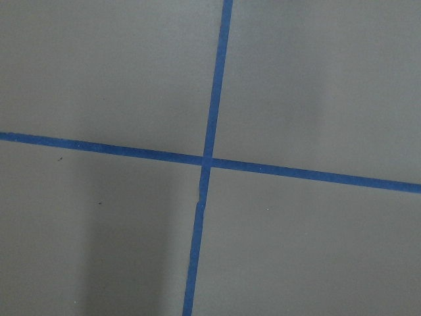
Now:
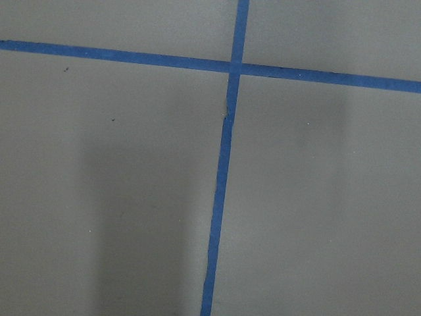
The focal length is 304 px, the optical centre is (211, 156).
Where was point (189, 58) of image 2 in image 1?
[168, 153]
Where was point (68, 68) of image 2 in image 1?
[62, 157]
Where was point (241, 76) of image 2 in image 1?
[212, 168]
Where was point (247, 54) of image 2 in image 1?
[217, 151]
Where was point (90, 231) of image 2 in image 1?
[75, 302]
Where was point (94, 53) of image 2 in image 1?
[86, 146]
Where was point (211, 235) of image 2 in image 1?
[184, 305]
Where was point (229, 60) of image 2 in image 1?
[202, 155]
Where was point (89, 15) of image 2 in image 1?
[83, 114]
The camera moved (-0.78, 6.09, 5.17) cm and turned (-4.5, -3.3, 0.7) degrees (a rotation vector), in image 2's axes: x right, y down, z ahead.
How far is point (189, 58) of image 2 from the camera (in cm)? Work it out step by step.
Match in image 1: (168, 153)
Lens distortion: small
With the camera's turn undone = (168, 153) rotated by (4.5, 3.3, -0.7) degrees = (185, 130)
Parallax in y = 130 − 58 = 72 px
Pixels from centre = 130 − 156 = -26 px
Depth = (focal length × move down − pixels from centre × move ahead) / parallax = (304 × 6.09 − (-26) × 5.17) / 72 = (1851.36 − (-134.42)) / 72 = 1985.78 / 72 = 27.6 cm
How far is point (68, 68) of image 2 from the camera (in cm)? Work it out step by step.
Match in image 1: (62, 157)
Lens distortion: small
With the camera's turn undone = (62, 157) rotated by (4.5, 3.3, -0.7) degrees = (83, 135)
Parallax in y = 135 − 68 = 67 px
Pixels from centre = 135 − 156 = -21 px
Depth = (focal length × move down − pixels from centre × move ahead) / parallax = (304 × 6.09 − (-21) × 5.17) / 67 = (1851.36 − (-108.57)) / 67 = 1959.93 / 67 = 29.3 cm
